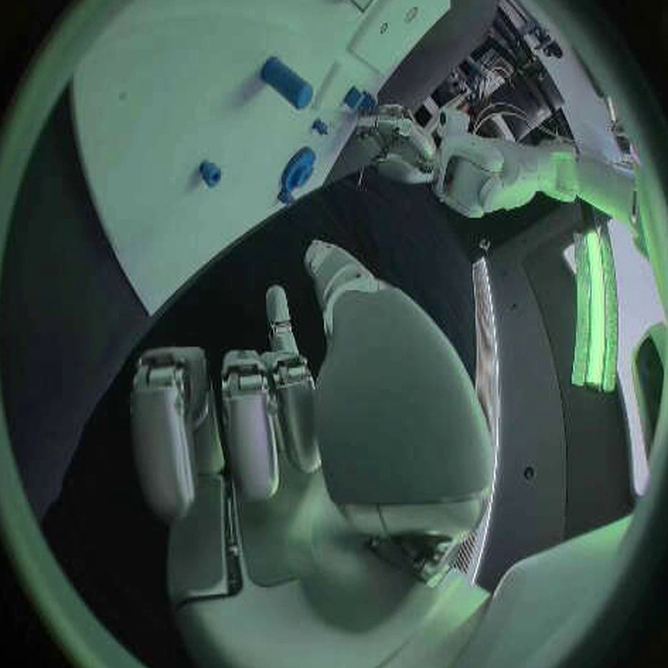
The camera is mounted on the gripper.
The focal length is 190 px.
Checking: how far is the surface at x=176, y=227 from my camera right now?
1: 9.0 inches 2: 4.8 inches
2: 4.8 inches
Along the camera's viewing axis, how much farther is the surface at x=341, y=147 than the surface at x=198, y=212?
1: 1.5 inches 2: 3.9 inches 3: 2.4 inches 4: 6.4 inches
4: 6.4 inches
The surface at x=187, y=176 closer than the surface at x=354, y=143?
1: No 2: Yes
2: Yes
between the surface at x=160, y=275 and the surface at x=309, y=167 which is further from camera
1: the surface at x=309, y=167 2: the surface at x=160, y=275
1: the surface at x=309, y=167
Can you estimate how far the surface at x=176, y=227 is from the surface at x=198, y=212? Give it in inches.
1.0 inches
